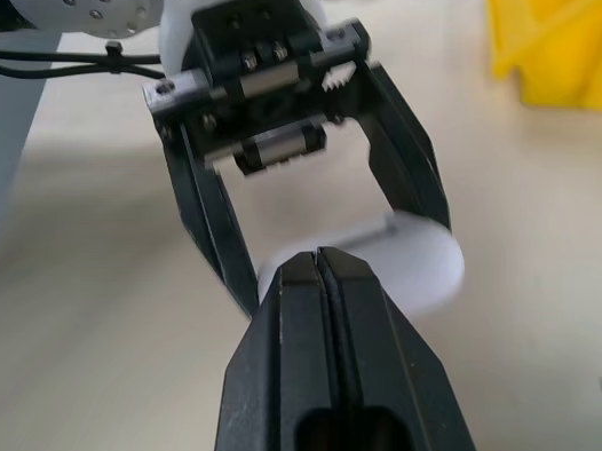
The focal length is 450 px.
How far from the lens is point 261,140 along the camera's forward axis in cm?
16.6

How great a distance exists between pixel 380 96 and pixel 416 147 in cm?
2.3

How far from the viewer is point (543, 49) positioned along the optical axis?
24.5 centimetres

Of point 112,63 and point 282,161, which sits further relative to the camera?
point 112,63

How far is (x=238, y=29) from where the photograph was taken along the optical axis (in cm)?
14.7

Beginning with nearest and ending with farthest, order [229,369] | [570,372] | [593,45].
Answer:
[229,369], [570,372], [593,45]

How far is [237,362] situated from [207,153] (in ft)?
0.33

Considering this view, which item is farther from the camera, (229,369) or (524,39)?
(524,39)

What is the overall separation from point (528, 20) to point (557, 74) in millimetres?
35

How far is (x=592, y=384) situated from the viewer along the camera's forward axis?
167 mm

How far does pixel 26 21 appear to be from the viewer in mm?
210

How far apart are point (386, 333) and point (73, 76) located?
1.018ft

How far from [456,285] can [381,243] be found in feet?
0.08

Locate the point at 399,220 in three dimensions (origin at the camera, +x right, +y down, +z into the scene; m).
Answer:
(0.031, -0.002, 0.140)

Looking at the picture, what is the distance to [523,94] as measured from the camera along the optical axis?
0.27 m

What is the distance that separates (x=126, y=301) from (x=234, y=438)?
0.16 metres

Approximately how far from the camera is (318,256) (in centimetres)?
8.6

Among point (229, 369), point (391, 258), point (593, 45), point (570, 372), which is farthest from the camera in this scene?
point (593, 45)

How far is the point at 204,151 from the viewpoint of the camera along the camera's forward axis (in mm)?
153

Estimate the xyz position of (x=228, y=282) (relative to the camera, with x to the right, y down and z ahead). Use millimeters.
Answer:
(-21, 16, 130)

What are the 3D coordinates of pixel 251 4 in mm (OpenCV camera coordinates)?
(-17, -75, 152)

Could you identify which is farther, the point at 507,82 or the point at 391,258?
the point at 507,82

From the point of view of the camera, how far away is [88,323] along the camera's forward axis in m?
0.20
